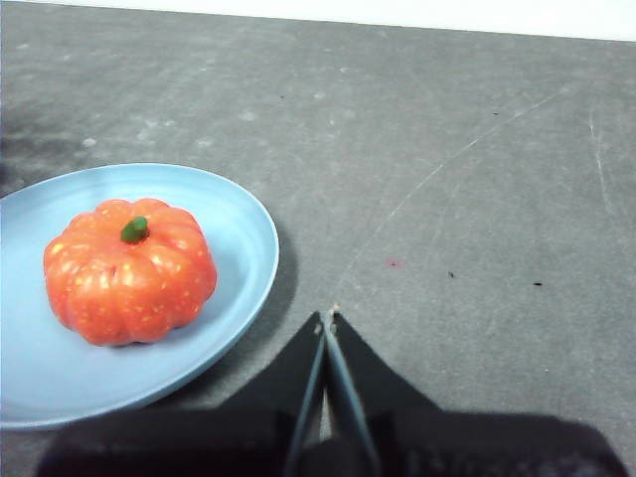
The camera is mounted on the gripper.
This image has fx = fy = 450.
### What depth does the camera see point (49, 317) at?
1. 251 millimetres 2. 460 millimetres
1

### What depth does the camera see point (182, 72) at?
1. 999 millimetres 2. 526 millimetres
2

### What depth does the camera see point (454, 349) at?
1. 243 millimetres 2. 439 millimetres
1

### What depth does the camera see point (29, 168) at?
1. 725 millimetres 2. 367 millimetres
2

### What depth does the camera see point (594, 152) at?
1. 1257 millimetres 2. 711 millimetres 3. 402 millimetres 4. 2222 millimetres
3

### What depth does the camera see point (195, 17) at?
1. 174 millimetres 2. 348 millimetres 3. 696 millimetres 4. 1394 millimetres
3

